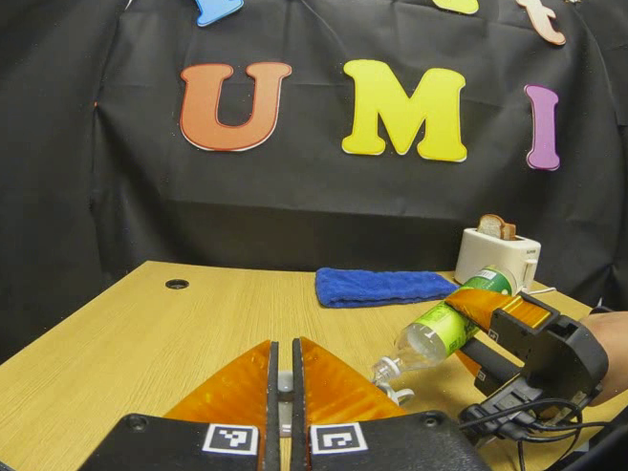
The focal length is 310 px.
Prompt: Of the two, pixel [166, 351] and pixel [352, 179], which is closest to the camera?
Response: Pixel [166, 351]

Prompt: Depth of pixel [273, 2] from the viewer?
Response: About 69 cm

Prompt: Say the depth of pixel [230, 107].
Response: About 74 cm

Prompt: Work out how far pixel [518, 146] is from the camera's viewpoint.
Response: About 74 cm

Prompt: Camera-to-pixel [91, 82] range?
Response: About 64 cm

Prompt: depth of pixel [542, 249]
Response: About 80 cm

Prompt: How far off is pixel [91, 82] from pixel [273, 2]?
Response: About 65 cm

